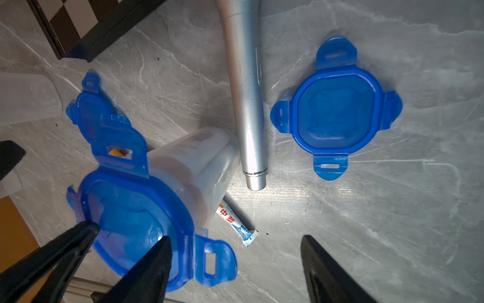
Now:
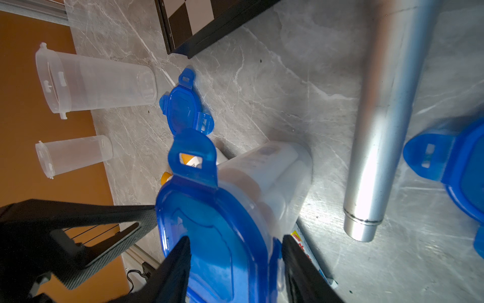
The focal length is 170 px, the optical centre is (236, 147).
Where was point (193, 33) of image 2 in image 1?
[81, 36]
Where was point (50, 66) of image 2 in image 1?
out of view
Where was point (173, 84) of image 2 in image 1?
[78, 90]
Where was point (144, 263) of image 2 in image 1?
[94, 294]
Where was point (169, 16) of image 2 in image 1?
[49, 19]
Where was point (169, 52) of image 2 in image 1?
[59, 57]
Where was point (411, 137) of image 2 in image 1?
[272, 106]
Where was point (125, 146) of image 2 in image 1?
[36, 170]
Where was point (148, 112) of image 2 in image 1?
[56, 126]
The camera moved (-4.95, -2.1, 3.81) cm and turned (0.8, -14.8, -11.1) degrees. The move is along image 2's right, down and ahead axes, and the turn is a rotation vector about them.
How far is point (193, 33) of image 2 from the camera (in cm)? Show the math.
Same point in image 1: (81, 36)
Lens distortion: small, but non-square pixels can throw off triangulation
Depth by eye ≈ 20.0 cm
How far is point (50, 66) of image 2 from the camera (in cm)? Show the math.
Same point in image 1: out of view, so can't triangulate
Depth by eye ≈ 20.6 cm
